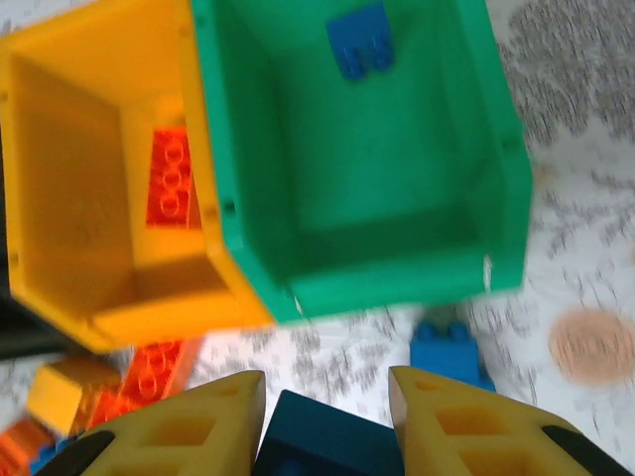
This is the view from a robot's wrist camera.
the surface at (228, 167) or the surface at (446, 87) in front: surface at (228, 167)
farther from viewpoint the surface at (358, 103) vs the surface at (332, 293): surface at (358, 103)
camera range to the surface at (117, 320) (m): 0.216
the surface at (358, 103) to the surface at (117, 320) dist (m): 0.187
